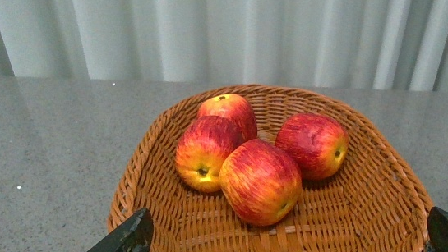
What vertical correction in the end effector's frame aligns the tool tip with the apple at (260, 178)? Down 8.3 centimetres
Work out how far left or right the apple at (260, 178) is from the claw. Left 0.5 centimetres
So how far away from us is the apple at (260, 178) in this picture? 25.9 centimetres
